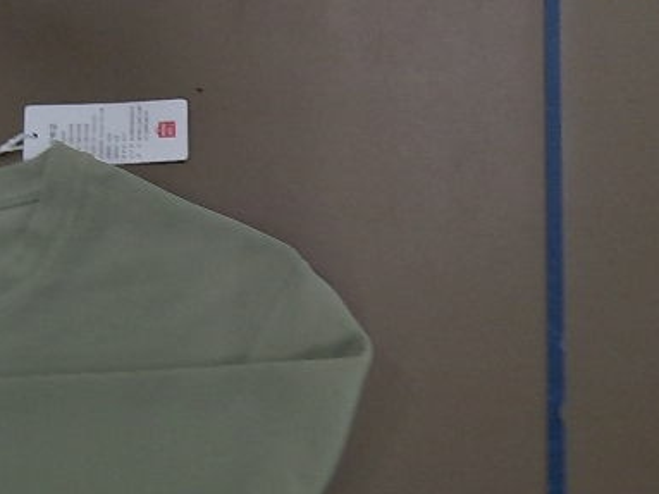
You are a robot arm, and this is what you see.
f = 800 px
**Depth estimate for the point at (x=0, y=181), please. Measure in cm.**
about 46.4 cm

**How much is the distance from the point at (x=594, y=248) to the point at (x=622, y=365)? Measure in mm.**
about 68 mm

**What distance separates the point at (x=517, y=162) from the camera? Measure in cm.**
about 48.3 cm

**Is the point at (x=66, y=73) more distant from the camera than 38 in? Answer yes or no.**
no

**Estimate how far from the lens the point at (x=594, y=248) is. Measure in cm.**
about 47.2 cm

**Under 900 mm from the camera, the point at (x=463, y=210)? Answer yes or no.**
yes

